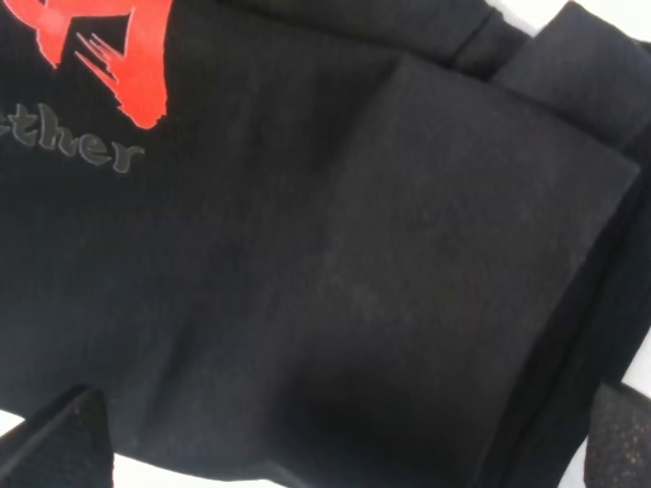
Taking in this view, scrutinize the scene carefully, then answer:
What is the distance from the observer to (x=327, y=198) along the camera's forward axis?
0.160 m

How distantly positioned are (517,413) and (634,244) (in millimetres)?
62

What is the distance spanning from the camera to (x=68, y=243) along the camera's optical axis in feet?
0.577

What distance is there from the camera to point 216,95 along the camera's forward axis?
6.39 inches

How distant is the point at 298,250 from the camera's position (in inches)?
6.45

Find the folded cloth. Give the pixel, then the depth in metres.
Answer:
[305, 253], 0.163 metres

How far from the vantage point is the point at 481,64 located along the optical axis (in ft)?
0.529

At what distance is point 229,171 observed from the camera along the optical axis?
0.167 m

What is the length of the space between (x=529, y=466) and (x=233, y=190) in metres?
0.127

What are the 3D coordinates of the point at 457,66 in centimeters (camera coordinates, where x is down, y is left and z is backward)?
(-4.8, -3.5, -16.2)

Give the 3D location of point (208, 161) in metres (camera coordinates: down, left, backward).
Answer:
(-0.024, 0.031, -0.168)

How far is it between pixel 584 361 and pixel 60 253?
157 mm

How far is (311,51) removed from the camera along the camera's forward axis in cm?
15.6

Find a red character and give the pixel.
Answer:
(101,51)

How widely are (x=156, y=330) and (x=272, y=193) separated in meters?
0.053

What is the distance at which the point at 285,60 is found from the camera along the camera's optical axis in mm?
157
